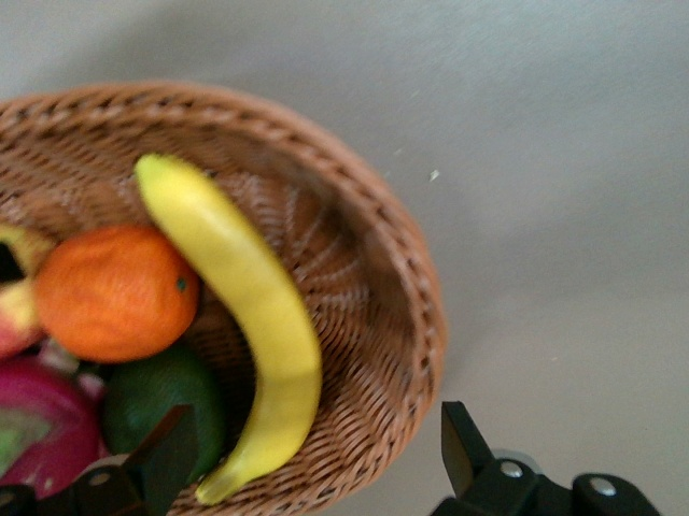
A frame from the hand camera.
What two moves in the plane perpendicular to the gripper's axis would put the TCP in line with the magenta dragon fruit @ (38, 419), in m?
The sideways and vertical offset from the gripper's axis to the magenta dragon fruit @ (38, 419) is 0.145 m to the left and 0.026 m down.
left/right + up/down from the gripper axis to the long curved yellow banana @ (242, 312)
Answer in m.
You'd move 0.042 m to the left and 0.027 m up.
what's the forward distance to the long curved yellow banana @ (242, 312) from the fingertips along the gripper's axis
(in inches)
It's 2.1 in.
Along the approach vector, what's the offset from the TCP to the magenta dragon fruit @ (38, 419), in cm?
Looks like 4.3 cm.
